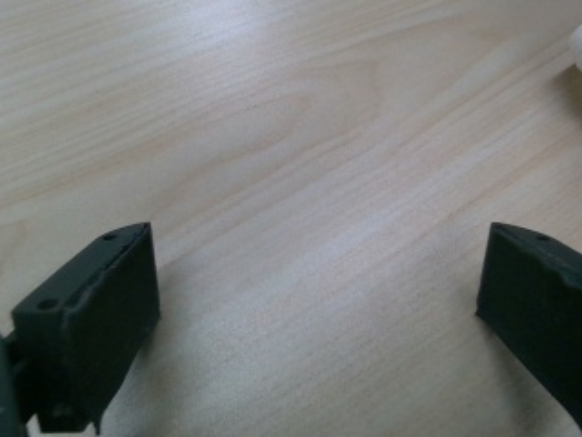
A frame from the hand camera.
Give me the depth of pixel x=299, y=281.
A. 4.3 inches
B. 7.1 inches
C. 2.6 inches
A.

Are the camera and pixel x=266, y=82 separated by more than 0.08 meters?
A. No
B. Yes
B.

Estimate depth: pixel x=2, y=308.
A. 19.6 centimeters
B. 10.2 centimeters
B.

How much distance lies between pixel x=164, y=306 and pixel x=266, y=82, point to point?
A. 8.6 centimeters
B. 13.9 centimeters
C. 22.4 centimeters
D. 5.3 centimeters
A.

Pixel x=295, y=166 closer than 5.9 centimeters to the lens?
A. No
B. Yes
A.

